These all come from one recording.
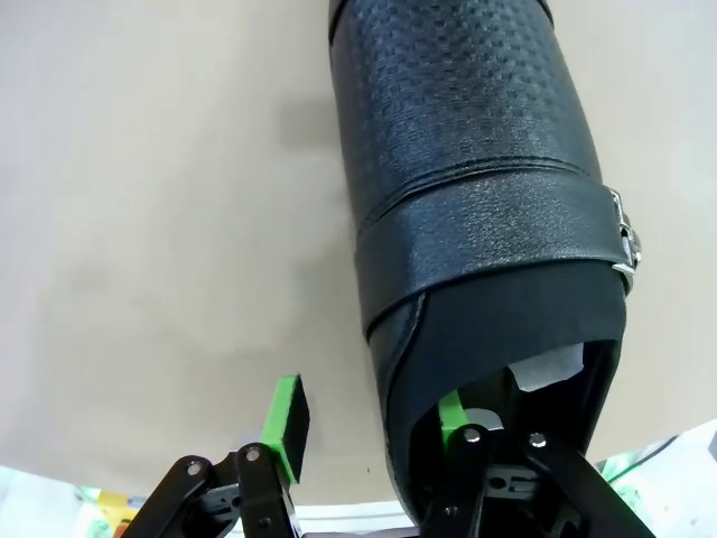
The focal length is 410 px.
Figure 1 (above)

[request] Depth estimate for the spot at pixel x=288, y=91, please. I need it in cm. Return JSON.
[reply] {"answer_cm": 14.6}
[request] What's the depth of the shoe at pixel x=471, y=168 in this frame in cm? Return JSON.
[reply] {"answer_cm": 8.8}
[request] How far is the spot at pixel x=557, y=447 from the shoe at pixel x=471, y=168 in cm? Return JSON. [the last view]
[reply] {"answer_cm": 7.4}
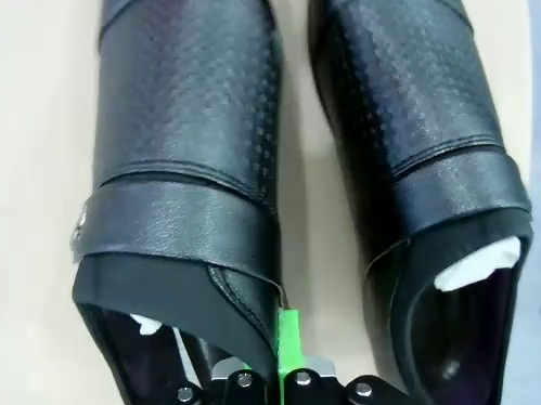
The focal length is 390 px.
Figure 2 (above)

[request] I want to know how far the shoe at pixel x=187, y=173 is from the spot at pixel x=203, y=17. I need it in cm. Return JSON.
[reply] {"answer_cm": 6.6}
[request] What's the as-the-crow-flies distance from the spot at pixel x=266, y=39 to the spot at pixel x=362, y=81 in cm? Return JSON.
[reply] {"answer_cm": 4.2}
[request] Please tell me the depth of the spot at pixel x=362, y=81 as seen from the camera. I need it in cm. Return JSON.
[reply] {"answer_cm": 15.3}
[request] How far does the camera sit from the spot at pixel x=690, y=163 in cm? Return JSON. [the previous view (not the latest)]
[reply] {"answer_cm": 16.7}
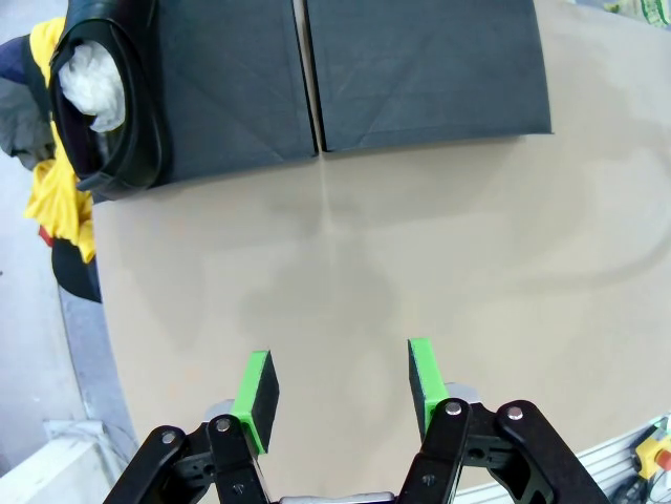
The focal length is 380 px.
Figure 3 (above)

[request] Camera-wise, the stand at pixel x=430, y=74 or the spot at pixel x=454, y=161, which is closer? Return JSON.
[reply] {"answer": "stand at pixel x=430, y=74"}
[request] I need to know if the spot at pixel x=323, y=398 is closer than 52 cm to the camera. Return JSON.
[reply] {"answer": true}
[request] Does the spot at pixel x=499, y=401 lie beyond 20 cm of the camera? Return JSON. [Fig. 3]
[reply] {"answer": true}
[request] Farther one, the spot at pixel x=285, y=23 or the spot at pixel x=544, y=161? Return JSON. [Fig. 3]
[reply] {"answer": "spot at pixel x=544, y=161"}
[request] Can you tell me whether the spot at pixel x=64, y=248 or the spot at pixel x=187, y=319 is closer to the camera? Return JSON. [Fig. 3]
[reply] {"answer": "spot at pixel x=187, y=319"}
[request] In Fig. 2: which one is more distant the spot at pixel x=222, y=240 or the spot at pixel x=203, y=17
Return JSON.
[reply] {"answer": "spot at pixel x=203, y=17"}
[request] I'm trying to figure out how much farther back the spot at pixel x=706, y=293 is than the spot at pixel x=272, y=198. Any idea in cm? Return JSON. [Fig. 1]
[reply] {"answer_cm": 3.5}
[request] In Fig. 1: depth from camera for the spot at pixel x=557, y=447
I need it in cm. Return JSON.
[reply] {"answer_cm": 9.1}
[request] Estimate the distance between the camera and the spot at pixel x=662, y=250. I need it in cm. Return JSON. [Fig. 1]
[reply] {"answer_cm": 18.2}
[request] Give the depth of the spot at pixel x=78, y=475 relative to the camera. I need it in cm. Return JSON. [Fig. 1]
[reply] {"answer_cm": 20.0}
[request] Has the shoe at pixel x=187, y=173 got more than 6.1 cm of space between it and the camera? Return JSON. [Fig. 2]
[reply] {"answer": true}
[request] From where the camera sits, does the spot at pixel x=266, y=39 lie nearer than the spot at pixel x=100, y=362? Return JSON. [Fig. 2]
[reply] {"answer": true}
